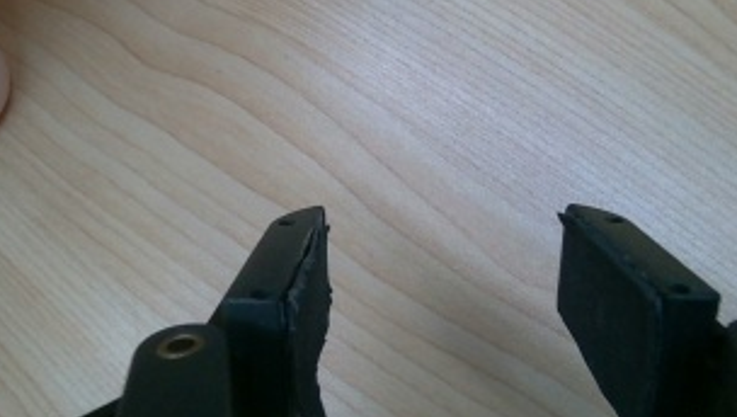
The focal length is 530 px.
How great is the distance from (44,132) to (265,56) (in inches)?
2.81

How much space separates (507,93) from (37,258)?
0.145 m

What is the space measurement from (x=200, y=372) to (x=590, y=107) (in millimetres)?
133

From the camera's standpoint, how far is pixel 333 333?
0.472ft

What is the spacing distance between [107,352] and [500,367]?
10.7 cm

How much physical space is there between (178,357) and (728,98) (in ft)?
0.530

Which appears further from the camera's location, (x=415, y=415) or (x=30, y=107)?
(x=30, y=107)

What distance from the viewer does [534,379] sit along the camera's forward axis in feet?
0.445

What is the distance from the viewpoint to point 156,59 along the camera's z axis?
0.557 feet

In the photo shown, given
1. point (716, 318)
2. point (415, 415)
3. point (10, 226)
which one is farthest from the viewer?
point (10, 226)

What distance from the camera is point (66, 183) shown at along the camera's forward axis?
16.2 cm

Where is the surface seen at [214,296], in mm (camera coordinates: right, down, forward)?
(-42, 25, 149)

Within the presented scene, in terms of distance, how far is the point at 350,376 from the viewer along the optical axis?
0.461 ft

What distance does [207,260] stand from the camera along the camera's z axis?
15.2 cm

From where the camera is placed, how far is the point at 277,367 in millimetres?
72

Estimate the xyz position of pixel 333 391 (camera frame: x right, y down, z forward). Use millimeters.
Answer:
(-9, 48, 140)

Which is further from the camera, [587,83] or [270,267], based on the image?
[587,83]

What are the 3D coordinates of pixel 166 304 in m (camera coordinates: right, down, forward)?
(-0.056, 0.027, 0.150)

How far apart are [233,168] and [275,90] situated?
2.7 cm

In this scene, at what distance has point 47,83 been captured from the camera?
172mm

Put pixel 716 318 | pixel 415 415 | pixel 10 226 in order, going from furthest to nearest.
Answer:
pixel 10 226 → pixel 415 415 → pixel 716 318

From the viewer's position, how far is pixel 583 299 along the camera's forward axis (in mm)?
89
